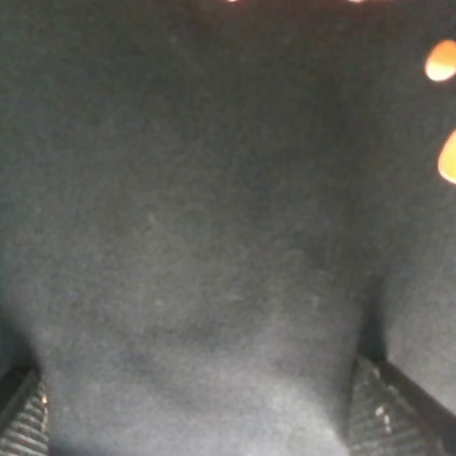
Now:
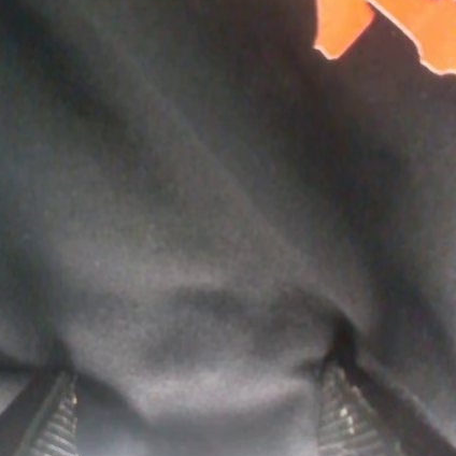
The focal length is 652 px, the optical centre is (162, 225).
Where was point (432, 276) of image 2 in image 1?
[384, 217]
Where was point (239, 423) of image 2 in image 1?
[212, 389]
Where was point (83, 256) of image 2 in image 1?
[17, 246]
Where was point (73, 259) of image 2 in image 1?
[8, 251]
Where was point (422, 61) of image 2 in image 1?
out of view
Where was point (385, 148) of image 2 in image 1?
[312, 90]
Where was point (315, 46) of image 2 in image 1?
out of view
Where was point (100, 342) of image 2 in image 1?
[54, 329]
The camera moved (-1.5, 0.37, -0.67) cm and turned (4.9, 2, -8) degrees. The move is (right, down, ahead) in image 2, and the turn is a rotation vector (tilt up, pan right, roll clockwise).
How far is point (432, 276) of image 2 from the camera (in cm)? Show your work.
Same point in image 1: (384, 217)
Lens distortion: small
With the camera's turn undone = (384, 217) rotated by (-4.9, -2, 8) degrees = (355, 302)
Parallax in x = 355 - 432 = -77 px
Pixels from centre = 355 - 162 = 193 px
Depth = (focal length × move right - pixels from centre × move ahead) / parallax = (652 × (-1.5) - 193 × (-0.67)) / (-77) = (-978 - (-129.31)) / (-77) = -848.69 / (-77) = 11.0 cm
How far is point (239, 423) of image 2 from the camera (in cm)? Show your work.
Same point in image 1: (212, 389)
Lens distortion: small
With the camera's turn undone = (212, 389) rotated by (-4.9, -2, 8) degrees = (162, 453)
Parallax in x = 162 - 239 = -77 px
Pixels from centre = 162 - 162 = 0 px
Depth = (focal length × move right - pixels from centre × move ahead) / parallax = (652 × (-1.5) - 0 × (-0.67)) / (-77) = (-978 - 0) / (-77) = -978 / (-77) = 12.7 cm
